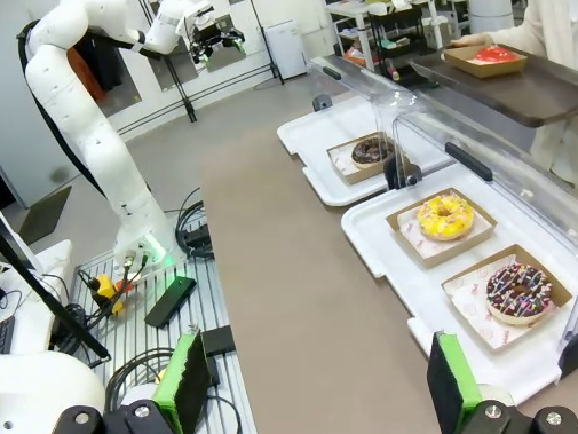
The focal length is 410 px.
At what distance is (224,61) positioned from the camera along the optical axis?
4.185m

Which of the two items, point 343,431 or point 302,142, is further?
point 302,142

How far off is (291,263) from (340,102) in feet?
1.956

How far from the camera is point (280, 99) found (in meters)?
3.833

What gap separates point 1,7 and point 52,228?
2402 millimetres

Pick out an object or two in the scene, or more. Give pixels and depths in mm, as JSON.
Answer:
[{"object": "sprinkled donut", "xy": [517, 290], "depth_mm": 485}]

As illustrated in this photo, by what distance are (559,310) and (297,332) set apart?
1.250ft

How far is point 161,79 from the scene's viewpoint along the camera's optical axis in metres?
4.129

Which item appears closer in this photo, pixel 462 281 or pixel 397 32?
pixel 462 281

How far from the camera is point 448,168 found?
0.766 metres

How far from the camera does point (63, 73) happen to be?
83.8 cm

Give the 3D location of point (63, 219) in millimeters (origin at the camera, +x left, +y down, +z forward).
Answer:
(2120, 9, 3501)

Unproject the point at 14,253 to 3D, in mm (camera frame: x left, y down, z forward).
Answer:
(476, 60, 605)

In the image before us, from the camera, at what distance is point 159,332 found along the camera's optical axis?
901mm

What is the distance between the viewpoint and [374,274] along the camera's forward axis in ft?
2.011

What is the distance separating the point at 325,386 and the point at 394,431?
115 mm

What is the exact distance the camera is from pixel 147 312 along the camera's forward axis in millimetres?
970
